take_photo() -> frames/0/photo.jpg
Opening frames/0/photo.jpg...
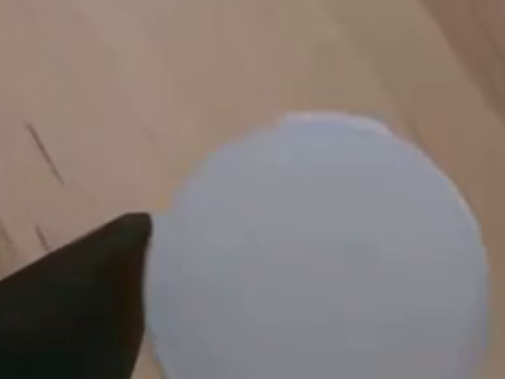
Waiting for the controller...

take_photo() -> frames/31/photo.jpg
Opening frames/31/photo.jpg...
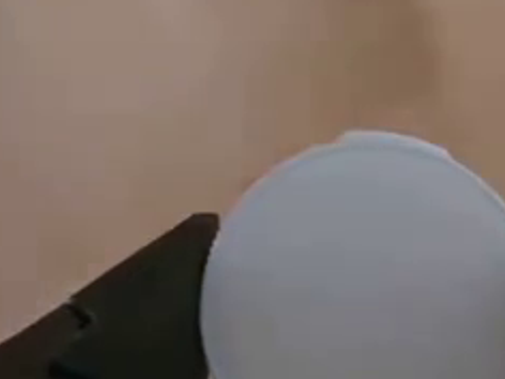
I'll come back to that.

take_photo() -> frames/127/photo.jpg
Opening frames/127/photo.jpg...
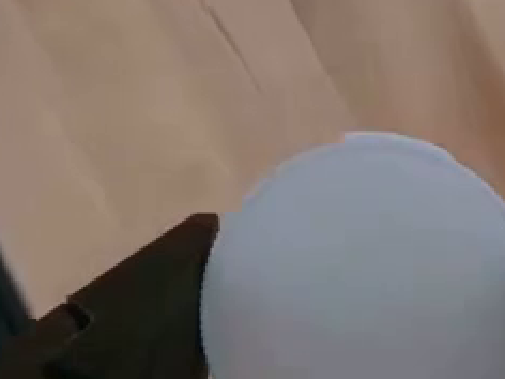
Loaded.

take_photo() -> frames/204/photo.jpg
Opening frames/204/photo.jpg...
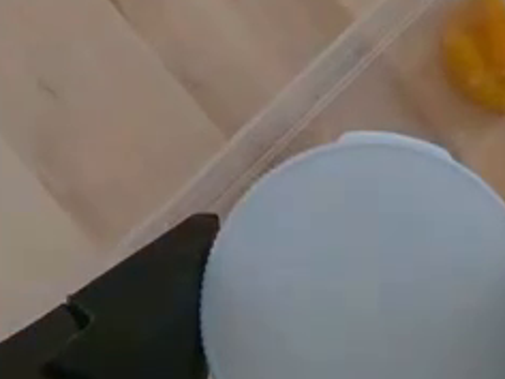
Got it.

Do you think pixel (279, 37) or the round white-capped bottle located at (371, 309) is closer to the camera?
Pretty sure it's the round white-capped bottle located at (371, 309).

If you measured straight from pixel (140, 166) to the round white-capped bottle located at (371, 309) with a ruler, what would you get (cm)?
I get 10.9 cm.

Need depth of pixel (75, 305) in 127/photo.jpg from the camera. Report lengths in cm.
7.7 cm from the camera.

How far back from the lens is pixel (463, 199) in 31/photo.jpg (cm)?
Looks like 9.1 cm.

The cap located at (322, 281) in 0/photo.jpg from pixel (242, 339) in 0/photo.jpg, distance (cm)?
~1.2 cm

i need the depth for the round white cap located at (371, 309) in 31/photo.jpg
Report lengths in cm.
I'd say 9.1 cm.

